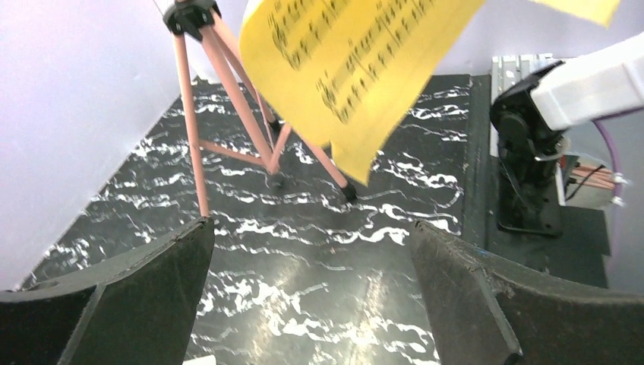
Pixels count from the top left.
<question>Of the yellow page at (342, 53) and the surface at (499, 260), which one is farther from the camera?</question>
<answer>The yellow page at (342, 53) lies farther out.</answer>
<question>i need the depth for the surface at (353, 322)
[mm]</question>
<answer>It's 396 millimetres away.</answer>
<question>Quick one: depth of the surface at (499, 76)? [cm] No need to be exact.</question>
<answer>Approximately 61 centimetres.</answer>
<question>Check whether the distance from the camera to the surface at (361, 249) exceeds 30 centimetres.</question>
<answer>Yes</answer>
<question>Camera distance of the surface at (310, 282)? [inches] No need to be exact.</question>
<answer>17 inches, roughly.</answer>
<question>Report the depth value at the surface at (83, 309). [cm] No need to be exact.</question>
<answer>Roughly 7 centimetres.</answer>
